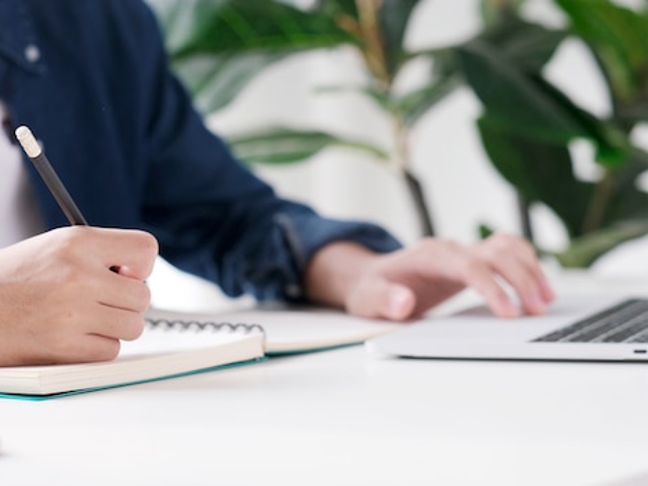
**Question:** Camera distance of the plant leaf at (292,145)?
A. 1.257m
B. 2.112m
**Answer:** B.

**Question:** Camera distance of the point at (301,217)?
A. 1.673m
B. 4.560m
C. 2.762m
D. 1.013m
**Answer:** A.

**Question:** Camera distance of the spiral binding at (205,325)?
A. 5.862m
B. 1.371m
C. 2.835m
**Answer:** B.

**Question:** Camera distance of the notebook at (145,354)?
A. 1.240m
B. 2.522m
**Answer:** A.

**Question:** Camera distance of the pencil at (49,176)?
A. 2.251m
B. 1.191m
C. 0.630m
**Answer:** B.

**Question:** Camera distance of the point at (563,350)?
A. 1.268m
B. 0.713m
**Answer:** A.

